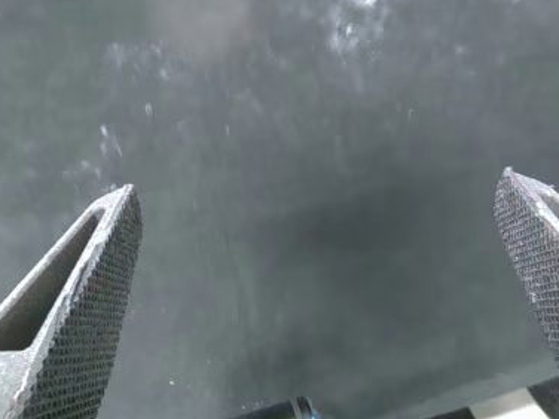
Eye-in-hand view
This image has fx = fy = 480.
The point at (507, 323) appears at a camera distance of 350 mm.
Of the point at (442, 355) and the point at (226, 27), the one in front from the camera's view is the point at (442, 355).
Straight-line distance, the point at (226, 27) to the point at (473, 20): 229 mm.
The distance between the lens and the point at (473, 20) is 445 mm.
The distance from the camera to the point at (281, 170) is 392 mm.
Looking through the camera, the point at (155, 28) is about 442 mm away.
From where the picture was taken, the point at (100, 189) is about 387 mm away.
